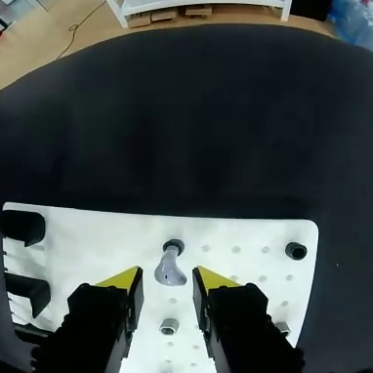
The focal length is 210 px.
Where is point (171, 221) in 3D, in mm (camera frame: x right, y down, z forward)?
(-10, 23, 134)

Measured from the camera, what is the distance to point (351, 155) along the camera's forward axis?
0.125m

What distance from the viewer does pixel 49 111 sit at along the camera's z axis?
0.576ft

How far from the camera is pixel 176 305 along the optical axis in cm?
12.6

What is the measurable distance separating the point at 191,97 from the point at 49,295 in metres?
0.210

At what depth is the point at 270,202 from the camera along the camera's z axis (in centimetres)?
13.1

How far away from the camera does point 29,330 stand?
12.1 centimetres

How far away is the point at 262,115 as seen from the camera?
0.460 ft

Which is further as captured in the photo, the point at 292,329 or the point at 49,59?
the point at 49,59

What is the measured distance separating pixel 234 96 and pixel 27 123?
0.224m

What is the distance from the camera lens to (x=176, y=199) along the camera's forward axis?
0.141 meters

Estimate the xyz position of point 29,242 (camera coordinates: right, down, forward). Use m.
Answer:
(-0.126, 0.044, 0.127)

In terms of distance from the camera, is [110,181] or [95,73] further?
[95,73]

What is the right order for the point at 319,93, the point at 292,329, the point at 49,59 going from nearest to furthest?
the point at 292,329
the point at 319,93
the point at 49,59

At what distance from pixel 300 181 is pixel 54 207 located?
19.5cm

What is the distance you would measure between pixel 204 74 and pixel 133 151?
3.39 inches

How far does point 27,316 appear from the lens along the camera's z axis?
0.466 feet
